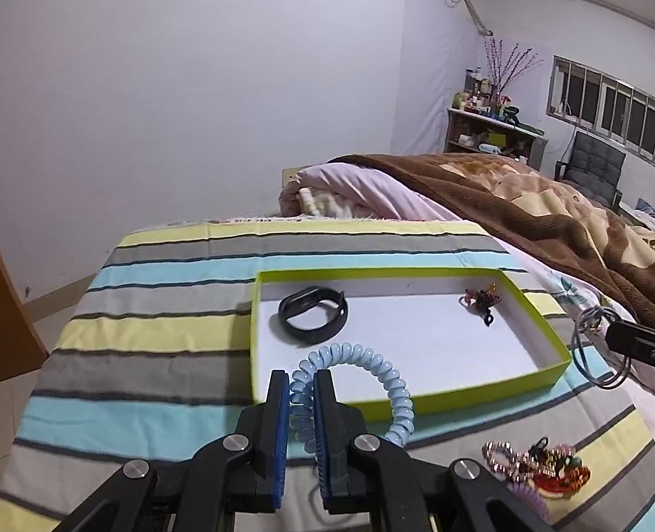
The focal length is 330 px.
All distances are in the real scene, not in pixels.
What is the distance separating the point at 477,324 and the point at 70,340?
409mm

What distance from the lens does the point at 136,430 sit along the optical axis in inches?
6.92

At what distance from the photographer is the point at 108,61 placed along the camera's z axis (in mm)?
754

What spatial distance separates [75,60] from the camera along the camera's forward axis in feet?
2.186

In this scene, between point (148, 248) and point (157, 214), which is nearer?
point (148, 248)

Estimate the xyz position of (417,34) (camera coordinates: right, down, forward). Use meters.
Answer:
(0.601, -1.494, 1.632)

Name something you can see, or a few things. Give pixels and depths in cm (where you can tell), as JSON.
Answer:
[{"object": "light blue coil bracelet", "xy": [379, 371]}, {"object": "dark beaded hair clip", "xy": [481, 302], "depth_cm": 32.1}, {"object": "shallow green-rimmed box", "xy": [459, 391], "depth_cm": 19.9}, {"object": "grey-blue cord necklace", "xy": [596, 348]}, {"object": "black wristband", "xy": [314, 315], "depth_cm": 30.0}, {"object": "brown blanket", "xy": [596, 222]}]

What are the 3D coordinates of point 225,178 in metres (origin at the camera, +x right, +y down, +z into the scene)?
(-0.426, -0.378, 1.302)

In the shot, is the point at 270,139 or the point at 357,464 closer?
the point at 357,464

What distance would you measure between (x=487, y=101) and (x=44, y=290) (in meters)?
3.100

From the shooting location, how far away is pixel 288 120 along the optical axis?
1372 mm

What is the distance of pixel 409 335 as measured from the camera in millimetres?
288

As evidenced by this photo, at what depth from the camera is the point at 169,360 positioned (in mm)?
235

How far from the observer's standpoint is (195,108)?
106.8 centimetres

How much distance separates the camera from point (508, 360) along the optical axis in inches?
10.47

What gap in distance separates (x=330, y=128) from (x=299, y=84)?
304 mm

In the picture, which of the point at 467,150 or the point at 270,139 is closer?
the point at 270,139

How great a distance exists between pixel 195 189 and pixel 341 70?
932mm
